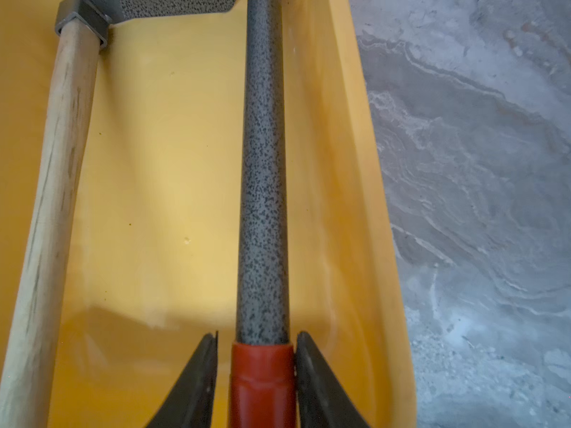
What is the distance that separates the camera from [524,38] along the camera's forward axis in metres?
0.166

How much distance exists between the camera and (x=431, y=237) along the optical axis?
0.163 metres

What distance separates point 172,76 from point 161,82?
0.42 inches

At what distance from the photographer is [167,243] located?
0.173 m

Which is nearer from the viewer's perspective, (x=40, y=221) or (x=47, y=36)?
(x=40, y=221)

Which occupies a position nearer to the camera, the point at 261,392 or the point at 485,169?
the point at 261,392

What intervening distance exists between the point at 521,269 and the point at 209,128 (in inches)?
8.44

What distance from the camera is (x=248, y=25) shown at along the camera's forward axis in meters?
0.125

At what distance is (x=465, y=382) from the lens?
0.154 meters

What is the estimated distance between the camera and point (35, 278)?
116 millimetres

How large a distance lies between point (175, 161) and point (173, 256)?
68 millimetres

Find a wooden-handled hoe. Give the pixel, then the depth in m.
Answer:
(55, 185), 0.132 m

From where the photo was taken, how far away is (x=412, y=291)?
6.36 inches

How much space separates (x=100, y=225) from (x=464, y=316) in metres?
0.262

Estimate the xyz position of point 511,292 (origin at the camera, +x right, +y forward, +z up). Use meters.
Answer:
(0.128, 0.155, -0.042)

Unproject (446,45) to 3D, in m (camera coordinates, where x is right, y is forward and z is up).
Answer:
(0.106, 0.171, 0.105)

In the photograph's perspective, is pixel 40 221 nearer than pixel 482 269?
Yes

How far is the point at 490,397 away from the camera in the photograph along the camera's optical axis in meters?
0.152
